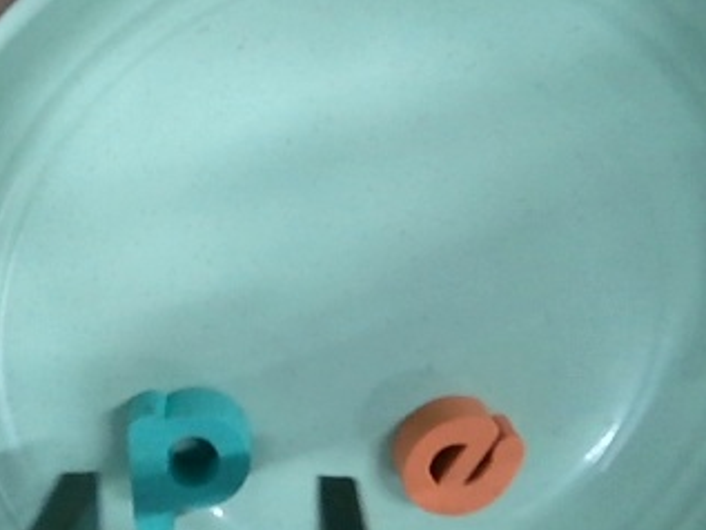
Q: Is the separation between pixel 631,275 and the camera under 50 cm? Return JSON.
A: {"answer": true}
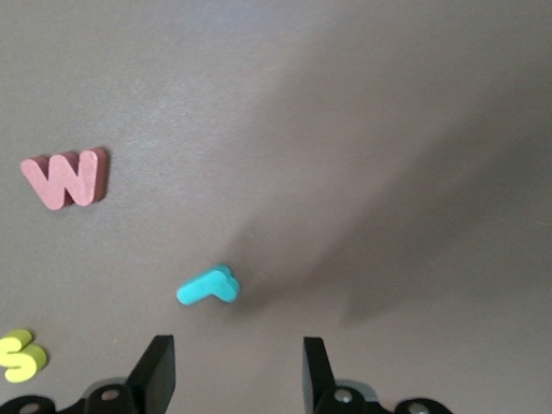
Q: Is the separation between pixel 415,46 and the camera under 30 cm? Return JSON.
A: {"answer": true}
